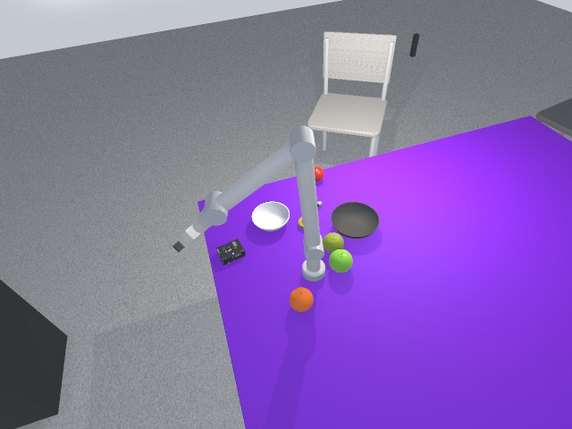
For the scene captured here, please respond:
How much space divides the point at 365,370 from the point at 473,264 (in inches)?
21.10

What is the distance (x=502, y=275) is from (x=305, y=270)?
2.133ft

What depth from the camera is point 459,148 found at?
162.0cm

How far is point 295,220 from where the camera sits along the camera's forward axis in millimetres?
1374

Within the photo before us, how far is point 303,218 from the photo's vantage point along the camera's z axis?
0.98 metres

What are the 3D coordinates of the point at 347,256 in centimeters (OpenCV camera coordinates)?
(20.3, 13.8, 115.6)

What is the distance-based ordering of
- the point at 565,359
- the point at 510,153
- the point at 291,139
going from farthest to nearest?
the point at 510,153
the point at 565,359
the point at 291,139

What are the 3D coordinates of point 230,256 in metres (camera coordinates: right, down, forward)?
(-0.197, 0.150, 1.233)

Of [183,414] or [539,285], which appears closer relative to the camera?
[539,285]

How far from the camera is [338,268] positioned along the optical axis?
1154 millimetres

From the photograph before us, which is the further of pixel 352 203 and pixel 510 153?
pixel 510 153

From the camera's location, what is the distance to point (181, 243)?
977 millimetres

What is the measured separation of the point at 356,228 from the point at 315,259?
29.8 cm

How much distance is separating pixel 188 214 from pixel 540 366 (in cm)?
193.7

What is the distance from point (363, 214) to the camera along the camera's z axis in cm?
135.4

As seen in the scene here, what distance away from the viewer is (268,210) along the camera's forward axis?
139.7 centimetres

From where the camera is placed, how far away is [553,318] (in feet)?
3.42

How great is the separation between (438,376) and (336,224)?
59.3 centimetres

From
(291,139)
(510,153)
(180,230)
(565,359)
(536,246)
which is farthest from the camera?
(180,230)

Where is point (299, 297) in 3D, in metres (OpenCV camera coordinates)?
(0.042, 0.252, 1.064)

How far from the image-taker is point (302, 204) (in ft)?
3.08

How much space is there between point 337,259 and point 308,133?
0.50m
